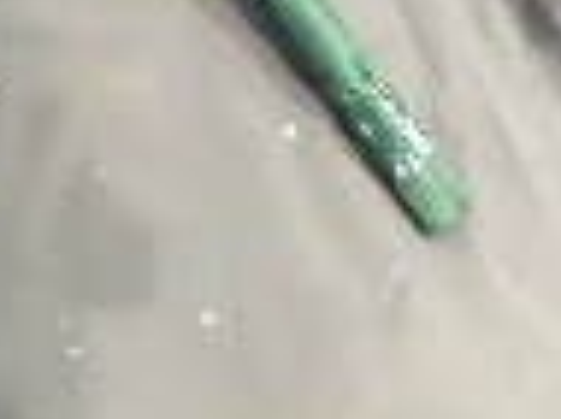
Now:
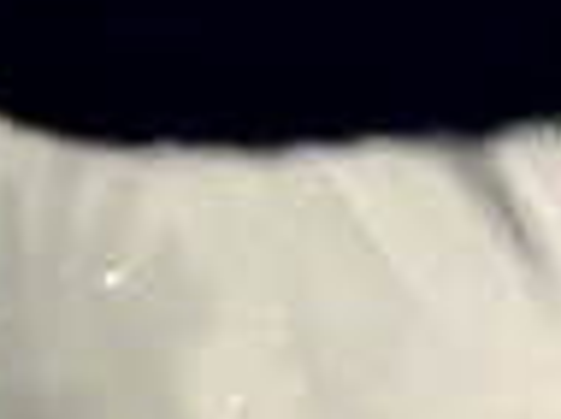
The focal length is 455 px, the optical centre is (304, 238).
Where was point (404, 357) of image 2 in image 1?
[524, 256]
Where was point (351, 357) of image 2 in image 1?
[484, 245]
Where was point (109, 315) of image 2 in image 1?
[268, 155]
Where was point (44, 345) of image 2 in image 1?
[191, 173]
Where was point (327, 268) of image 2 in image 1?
[470, 158]
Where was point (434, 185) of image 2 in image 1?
[552, 113]
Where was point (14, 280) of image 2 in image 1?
[164, 98]
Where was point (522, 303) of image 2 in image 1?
out of view
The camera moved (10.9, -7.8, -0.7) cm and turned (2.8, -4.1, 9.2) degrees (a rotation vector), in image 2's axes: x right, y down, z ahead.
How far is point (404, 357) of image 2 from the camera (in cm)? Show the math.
In image 1: (524, 256)
Lens distortion: too large to triangulate
Depth ≈ 29.3 cm
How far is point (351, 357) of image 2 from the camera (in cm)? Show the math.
In image 1: (484, 245)
Lens distortion: too large to triangulate
Depth ≈ 28.6 cm
